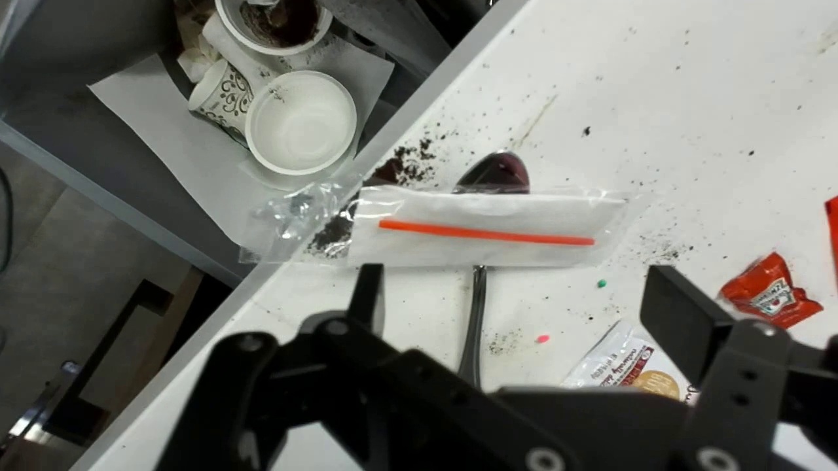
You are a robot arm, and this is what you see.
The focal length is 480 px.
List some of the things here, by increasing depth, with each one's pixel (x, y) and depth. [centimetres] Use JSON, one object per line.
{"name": "metal spoon", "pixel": [502, 171], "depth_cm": 21.1}
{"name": "clear plastic packet", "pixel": [393, 226], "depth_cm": 21.1}
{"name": "orange plastic straw", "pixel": [433, 229], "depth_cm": 21.7}
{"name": "red ketchup packet", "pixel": [766, 290], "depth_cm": 28.7}
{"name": "clear plastic packet", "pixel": [625, 356], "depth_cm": 30.6}
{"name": "white paper sheet", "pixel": [219, 173], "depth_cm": 65.7}
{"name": "patterned paper cup", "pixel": [224, 96], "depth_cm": 67.2}
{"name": "white bowl", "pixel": [301, 122], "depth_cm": 68.7}

